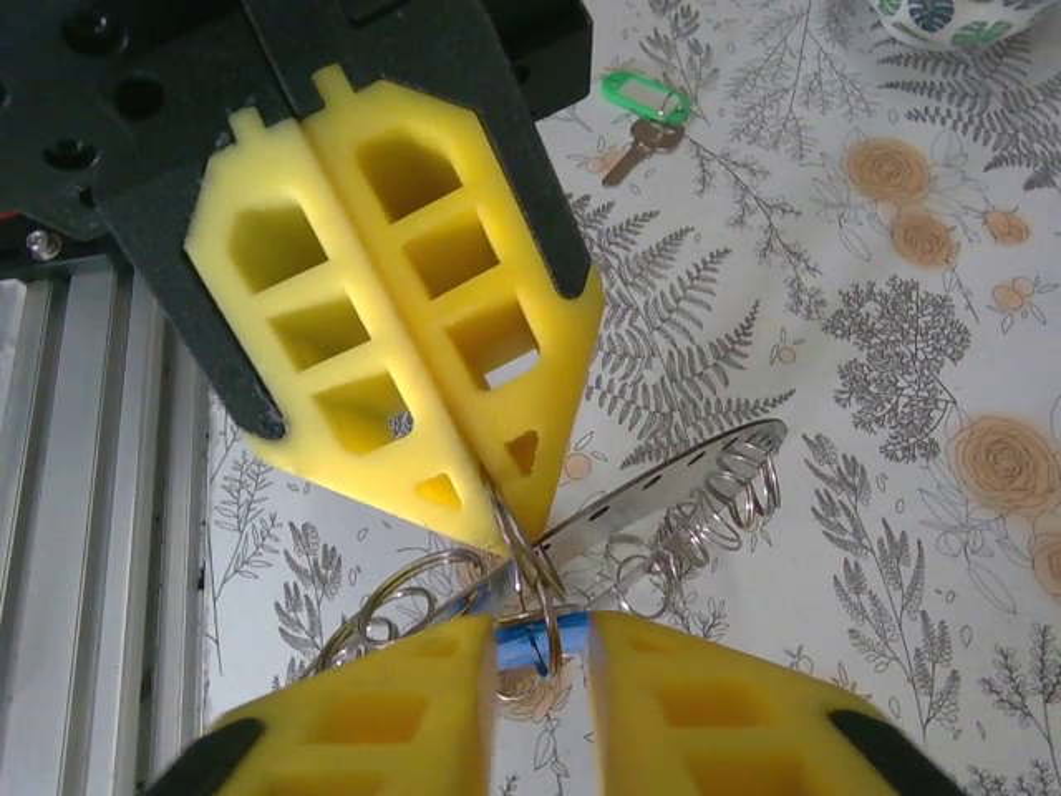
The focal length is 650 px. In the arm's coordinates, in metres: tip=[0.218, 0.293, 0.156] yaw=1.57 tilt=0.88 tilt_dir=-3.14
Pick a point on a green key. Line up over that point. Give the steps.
Green key: pixel (645, 93)
Going straight down, the gripper lands at: (545, 676)
Offset right in the image: about 0.059 m
Offset up in the image: about 0.273 m
Image right, in the arm's axes = (cos(yaw), sin(yaw)) = (cos(1.57), sin(1.57)) = (0.001, 1.000)
Image up, in the arm's axes = (-sin(yaw), cos(yaw)) = (-1.000, 0.001)
Move = offset right * image right + offset up * image up = 0.059 * (0.001, 1.000) + 0.273 * (-1.000, 0.001) = (-0.273, 0.059) m
New position = tip + move = (0.218, 0.293) + (-0.273, 0.059) = (-0.055, 0.352) m
Distance to move = sqrt((-0.273)^2 + 0.059^2) = 0.279 m
Lined up before the move (within 0.02 m)? 0.279 >= 0.02, so no
